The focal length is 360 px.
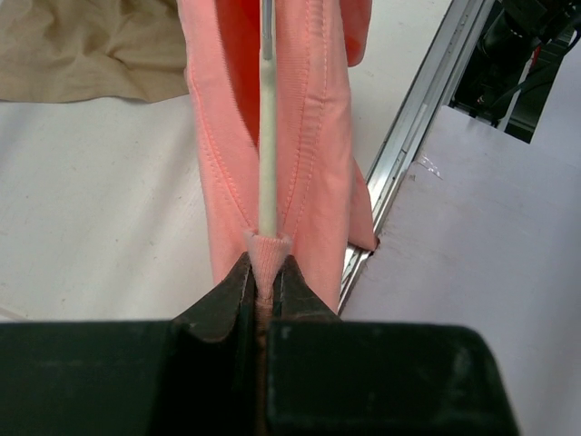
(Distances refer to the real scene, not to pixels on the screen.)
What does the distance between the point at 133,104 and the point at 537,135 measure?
1.779ft

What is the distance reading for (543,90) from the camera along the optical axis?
0.475 m

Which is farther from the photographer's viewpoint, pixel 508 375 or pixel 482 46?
pixel 482 46

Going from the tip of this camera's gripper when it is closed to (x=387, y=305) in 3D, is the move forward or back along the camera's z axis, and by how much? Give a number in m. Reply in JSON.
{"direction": "forward", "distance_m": 0.271}

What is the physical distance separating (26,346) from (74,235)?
1.584ft

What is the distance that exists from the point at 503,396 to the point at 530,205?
0.505 meters

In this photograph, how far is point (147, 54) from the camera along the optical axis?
480 mm

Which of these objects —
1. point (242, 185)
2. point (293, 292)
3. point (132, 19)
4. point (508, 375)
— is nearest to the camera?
point (293, 292)

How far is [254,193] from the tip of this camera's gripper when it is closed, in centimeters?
3.0

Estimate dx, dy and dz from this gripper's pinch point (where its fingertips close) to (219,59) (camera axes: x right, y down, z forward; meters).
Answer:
(-0.023, -0.088, 0.008)

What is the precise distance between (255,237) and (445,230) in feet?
1.236

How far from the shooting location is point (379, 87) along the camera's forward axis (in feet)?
1.576

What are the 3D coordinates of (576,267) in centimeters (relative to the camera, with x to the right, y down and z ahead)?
(35.5, 5.6, 42.7)

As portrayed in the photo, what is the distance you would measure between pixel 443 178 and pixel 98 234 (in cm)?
44.4

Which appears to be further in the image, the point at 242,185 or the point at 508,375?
the point at 508,375

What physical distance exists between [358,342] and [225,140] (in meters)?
0.138

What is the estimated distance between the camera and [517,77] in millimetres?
469

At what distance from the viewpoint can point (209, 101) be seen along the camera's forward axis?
16.0 centimetres

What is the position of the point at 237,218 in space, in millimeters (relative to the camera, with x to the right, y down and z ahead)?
(-20, -1, 153)

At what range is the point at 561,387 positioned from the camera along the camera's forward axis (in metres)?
0.400

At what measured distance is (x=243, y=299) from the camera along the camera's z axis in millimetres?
95

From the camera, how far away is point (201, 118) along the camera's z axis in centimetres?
16.3

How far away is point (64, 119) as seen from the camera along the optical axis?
0.485 m

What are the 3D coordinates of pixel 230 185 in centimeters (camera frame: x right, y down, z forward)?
(-2.3, -1.6, 15.6)

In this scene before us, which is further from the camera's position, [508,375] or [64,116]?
[64,116]

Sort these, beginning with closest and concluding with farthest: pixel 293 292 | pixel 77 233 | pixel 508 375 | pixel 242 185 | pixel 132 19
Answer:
pixel 293 292, pixel 242 185, pixel 508 375, pixel 77 233, pixel 132 19

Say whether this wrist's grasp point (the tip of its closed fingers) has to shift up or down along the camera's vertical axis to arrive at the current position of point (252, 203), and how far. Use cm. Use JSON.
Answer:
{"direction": "up", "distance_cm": 2.4}
